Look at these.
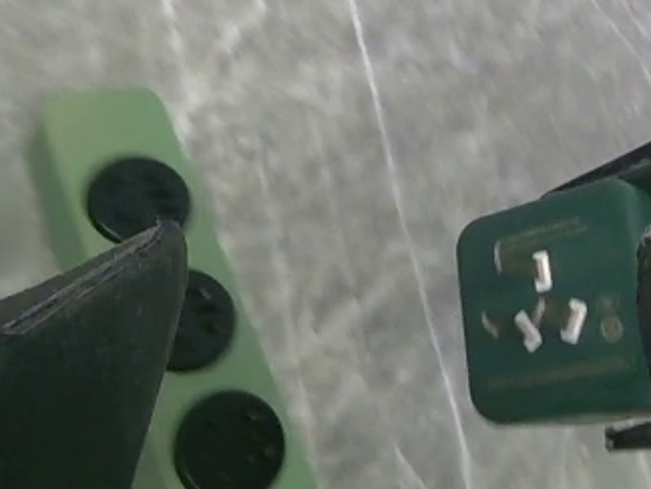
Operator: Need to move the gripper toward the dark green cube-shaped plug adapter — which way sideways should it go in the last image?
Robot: right
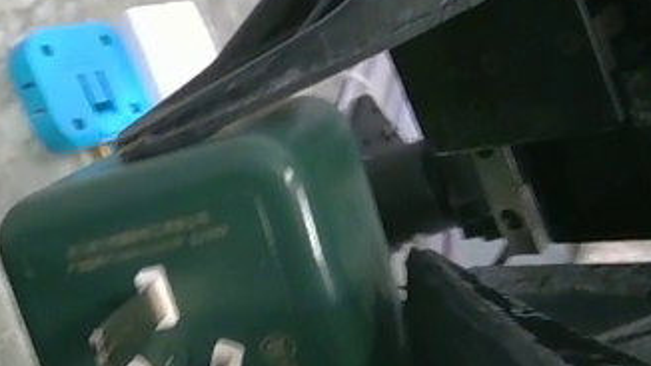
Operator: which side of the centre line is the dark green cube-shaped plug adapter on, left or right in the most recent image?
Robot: left
